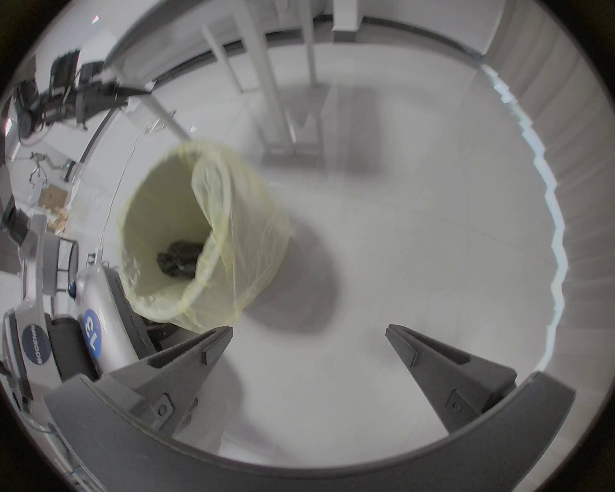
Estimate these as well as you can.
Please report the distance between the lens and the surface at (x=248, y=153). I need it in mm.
446
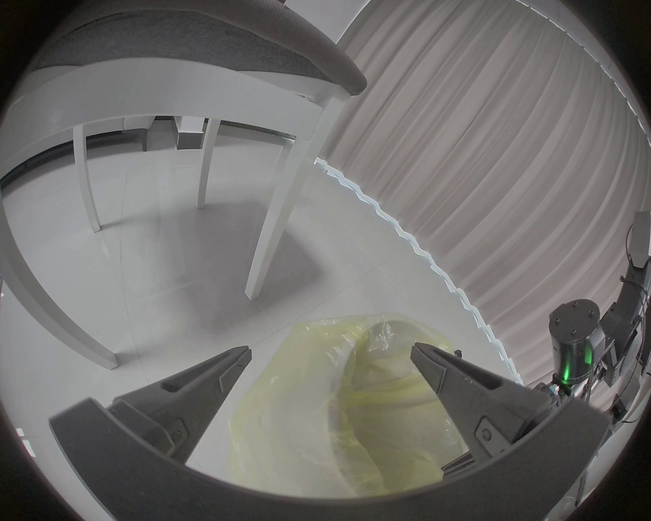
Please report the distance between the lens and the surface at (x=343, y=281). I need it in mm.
599
